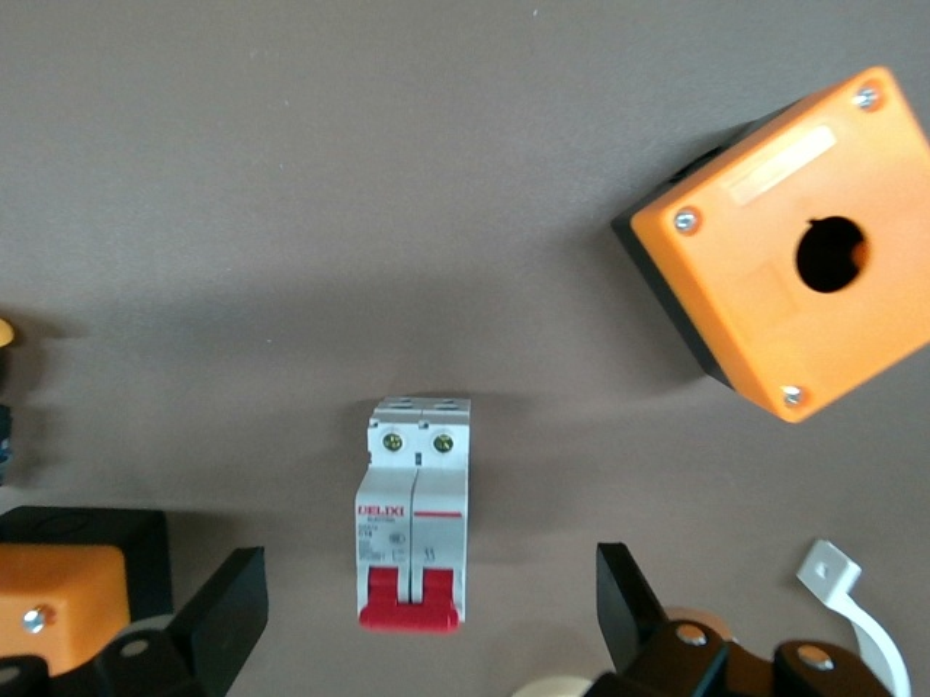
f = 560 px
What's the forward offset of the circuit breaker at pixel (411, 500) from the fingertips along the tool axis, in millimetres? Roughly 16 millimetres ahead of the tips.
